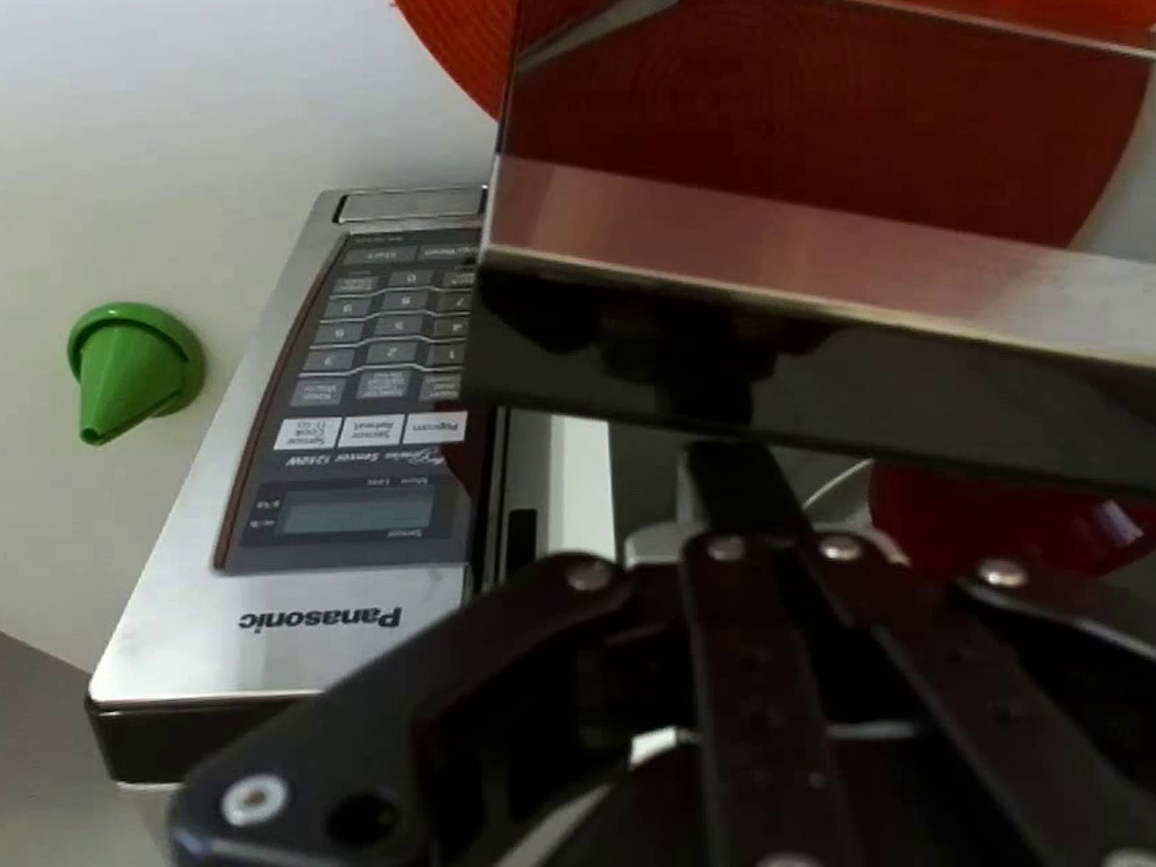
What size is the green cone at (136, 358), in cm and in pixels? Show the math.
True span ≈ 6.2 cm
Opposite edges: (128, 302), (146, 421)
Span in the image = √((146 − 128)² + (421 − 302)²) = 120 px
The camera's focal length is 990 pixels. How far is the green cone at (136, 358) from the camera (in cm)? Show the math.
Depth = focal length × true span / span in the image = 990 × 6.2 / 120 = 51.1 cm
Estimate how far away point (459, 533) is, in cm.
26.4
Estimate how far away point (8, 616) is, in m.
0.660
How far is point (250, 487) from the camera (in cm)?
28.5
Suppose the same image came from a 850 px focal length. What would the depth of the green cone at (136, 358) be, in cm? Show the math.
Depth = focal length × true span / span in the image = 850 × 6.2 / 120 = 43.9 cm
